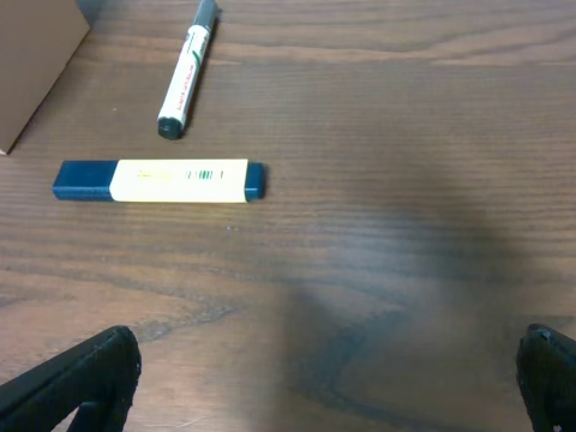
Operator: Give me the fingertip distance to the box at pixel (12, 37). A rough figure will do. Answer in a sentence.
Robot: The box at pixel (12, 37) sits 29 centimeters from the gripper's fingertips.
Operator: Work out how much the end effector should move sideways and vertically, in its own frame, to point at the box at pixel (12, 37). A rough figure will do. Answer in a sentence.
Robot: To line the gripper up with the box at pixel (12, 37) in its own frame, it should move 20 centimeters to the left and 7 centimeters up.
